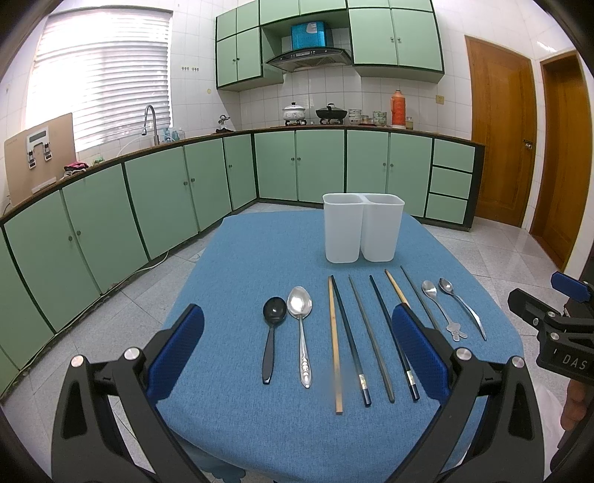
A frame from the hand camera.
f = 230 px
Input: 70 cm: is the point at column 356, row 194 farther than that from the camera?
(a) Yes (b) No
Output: b
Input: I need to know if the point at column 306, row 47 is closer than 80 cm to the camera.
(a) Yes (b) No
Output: b
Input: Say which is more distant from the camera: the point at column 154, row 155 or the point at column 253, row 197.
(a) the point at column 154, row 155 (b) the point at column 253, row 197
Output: b
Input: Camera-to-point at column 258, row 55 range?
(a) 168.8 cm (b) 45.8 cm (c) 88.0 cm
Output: a
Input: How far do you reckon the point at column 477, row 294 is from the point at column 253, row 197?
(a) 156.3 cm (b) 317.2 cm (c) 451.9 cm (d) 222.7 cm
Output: d
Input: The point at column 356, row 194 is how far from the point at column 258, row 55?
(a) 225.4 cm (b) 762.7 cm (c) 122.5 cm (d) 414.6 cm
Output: a
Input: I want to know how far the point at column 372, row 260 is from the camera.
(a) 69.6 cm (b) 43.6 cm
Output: b
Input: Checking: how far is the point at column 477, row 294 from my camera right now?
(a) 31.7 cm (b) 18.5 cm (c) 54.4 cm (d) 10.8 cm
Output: a
